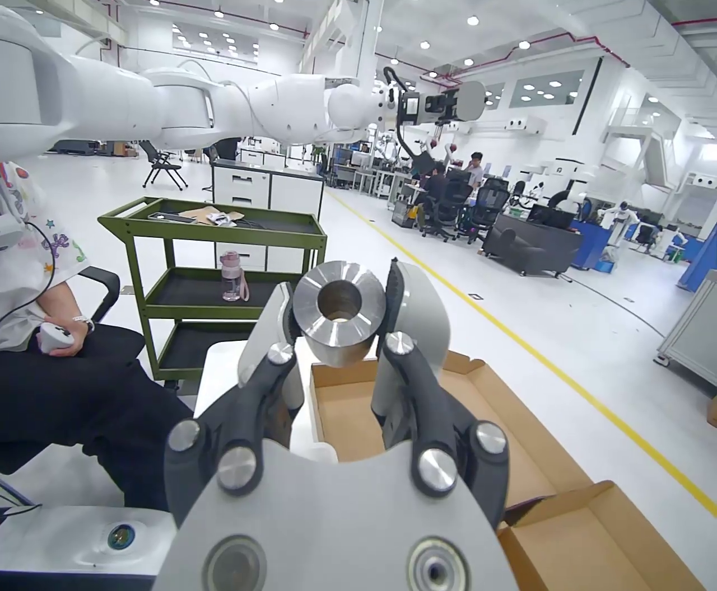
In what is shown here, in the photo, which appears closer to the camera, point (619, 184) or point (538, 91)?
point (619, 184)

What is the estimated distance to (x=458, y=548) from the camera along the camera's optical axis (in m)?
0.045

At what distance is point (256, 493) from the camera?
5.3cm

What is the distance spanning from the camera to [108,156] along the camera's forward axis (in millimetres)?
5274

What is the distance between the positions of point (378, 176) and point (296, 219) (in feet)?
18.741

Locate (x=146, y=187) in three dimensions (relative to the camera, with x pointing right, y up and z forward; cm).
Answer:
(-297.4, 142.0, 381.0)

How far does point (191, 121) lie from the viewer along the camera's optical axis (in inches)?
16.64

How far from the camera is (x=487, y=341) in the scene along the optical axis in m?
1.928

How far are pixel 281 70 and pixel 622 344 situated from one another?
322.59 inches

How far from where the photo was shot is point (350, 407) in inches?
21.43

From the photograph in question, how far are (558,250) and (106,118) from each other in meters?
4.320

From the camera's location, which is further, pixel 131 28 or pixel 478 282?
pixel 131 28

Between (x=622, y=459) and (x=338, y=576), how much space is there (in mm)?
1924

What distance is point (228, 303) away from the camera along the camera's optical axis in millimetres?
1131

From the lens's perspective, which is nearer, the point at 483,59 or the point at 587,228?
the point at 587,228

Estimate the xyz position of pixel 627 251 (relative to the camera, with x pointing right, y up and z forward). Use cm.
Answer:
(608.6, 71.0, 539.1)

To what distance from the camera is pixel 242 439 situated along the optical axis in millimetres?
63
